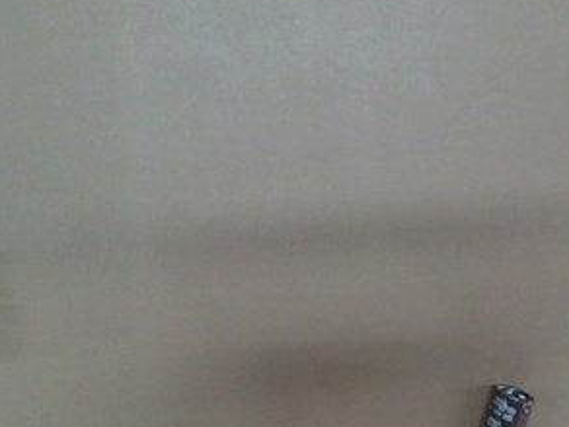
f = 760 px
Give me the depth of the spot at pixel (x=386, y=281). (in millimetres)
532 millimeters.
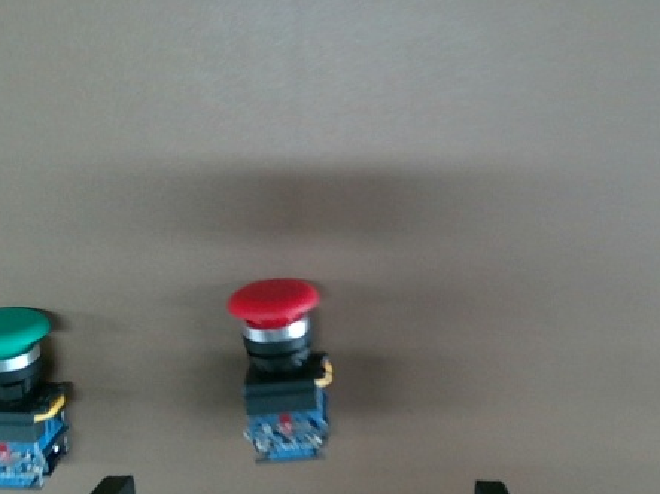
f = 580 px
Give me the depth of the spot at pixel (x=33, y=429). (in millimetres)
251 millimeters.
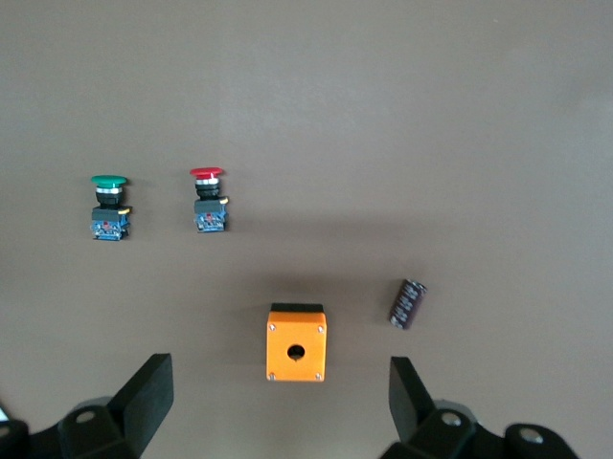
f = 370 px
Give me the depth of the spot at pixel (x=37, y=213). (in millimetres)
475 millimeters.
